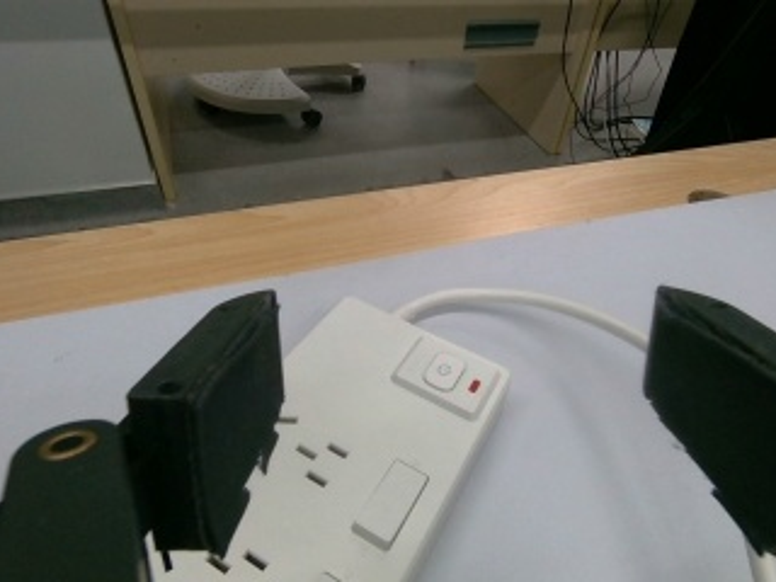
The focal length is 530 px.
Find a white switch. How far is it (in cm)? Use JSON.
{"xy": [384, 515], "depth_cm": 17.4}
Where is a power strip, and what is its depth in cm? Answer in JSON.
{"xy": [394, 394], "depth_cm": 21.1}
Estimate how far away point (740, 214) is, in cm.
37.6
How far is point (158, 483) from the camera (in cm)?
6.6
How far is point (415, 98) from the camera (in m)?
1.936
